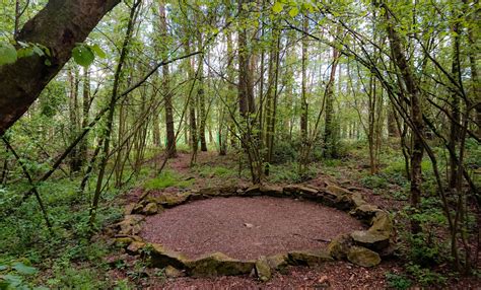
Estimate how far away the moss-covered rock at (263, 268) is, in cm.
264.5
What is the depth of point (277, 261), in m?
2.789
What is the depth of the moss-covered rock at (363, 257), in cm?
280.6
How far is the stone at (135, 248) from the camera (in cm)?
325.8
